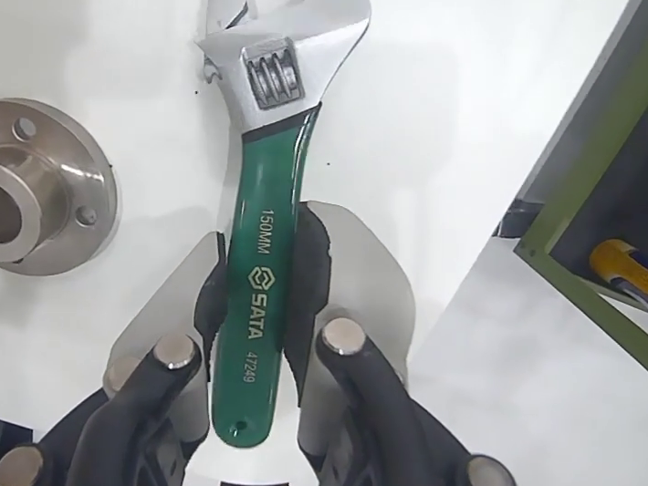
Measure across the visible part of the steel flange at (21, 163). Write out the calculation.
Actual span ≈ 5.5 cm
Edge pixels: (17, 100), (30, 274)
Span in the image = √((30 − 17)² + (274 − 100)²) = 174 px
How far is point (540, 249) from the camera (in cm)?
65.4
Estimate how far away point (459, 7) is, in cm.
11.3
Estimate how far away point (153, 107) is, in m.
0.13
